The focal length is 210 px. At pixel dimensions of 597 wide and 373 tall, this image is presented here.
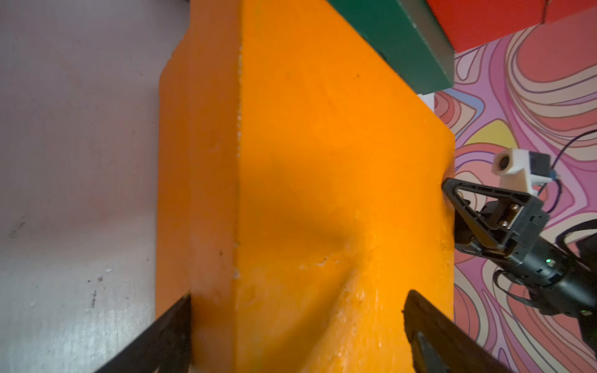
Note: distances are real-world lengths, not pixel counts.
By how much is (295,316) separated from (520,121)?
74.2 centimetres

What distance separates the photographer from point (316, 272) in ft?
0.305

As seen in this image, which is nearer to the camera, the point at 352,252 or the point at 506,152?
the point at 352,252

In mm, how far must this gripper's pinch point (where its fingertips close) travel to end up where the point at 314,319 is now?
9

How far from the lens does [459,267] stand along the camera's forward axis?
0.615 metres

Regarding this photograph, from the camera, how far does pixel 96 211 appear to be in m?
0.131

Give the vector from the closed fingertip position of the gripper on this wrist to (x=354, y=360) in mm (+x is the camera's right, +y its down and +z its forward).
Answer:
(30, 40, 19)

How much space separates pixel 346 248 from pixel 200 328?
7.2cm

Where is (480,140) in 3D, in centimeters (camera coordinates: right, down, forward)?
(50.8, -11.5, 58.5)

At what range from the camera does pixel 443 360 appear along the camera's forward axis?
0.227ft

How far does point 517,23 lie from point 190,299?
0.383m

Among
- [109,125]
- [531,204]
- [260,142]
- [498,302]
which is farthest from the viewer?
[498,302]

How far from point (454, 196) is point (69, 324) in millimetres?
357

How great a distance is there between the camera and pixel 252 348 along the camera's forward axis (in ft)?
0.228

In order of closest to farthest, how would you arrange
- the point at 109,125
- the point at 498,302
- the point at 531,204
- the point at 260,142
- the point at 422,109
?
1. the point at 260,142
2. the point at 109,125
3. the point at 422,109
4. the point at 531,204
5. the point at 498,302

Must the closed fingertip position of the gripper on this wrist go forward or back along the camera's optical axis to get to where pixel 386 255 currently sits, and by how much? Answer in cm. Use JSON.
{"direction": "forward", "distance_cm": 4.8}

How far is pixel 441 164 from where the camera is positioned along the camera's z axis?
0.256 m

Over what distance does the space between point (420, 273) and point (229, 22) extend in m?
0.224

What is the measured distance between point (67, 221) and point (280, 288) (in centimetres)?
13.7

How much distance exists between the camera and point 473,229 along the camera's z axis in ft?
0.810

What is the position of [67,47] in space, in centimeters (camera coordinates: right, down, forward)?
(-13.6, -7.5, 12.2)

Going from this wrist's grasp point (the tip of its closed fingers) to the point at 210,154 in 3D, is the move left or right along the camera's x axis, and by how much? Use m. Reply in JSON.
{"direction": "left", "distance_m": 0.032}

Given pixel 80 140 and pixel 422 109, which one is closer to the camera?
pixel 80 140

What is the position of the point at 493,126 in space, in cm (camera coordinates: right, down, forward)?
(52.7, -14.4, 56.5)

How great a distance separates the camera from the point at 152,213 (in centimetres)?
15.0

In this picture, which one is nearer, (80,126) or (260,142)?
(260,142)

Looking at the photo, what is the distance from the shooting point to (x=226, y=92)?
0.227 feet
